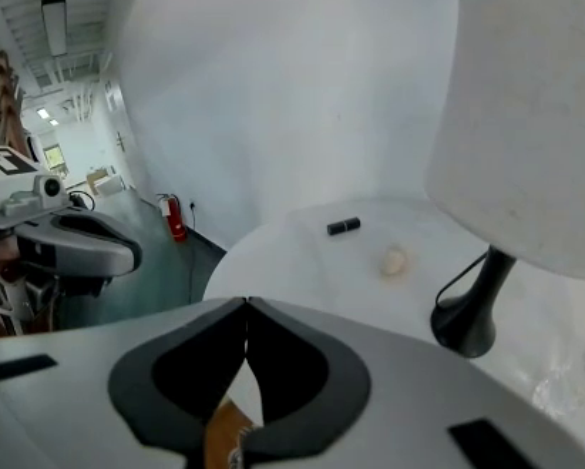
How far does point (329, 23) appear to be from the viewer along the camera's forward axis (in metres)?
0.418

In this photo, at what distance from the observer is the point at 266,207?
1005 millimetres

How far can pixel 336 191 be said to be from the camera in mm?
718

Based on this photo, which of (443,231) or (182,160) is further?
(182,160)

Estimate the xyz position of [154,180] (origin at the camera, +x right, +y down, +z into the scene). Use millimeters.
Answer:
(-1534, -566, 2045)

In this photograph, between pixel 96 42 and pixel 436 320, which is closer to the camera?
pixel 436 320

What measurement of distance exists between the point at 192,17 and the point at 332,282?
1.210 metres

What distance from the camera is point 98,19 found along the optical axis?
1.033m

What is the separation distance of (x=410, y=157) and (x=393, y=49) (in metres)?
0.272

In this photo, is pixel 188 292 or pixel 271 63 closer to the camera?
pixel 271 63

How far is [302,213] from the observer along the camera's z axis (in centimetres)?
59.6

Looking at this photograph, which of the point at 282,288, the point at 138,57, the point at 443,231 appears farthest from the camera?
the point at 138,57

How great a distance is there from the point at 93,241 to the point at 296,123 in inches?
26.99

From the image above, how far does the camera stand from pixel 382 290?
0.362 meters

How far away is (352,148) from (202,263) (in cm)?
152.2

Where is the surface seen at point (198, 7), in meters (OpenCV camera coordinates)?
(-0.379, -0.990, 0.571)

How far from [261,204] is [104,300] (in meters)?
1.498

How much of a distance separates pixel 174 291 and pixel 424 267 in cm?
156.6

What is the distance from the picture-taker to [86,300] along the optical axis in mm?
1282

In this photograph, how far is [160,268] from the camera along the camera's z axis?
1.651 metres

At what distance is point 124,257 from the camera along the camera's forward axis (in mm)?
134

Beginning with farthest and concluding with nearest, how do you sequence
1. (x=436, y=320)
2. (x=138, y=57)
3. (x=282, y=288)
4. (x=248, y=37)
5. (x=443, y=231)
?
(x=138, y=57)
(x=248, y=37)
(x=443, y=231)
(x=282, y=288)
(x=436, y=320)

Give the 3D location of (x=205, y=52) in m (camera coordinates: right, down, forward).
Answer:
(-0.368, -0.814, 0.703)
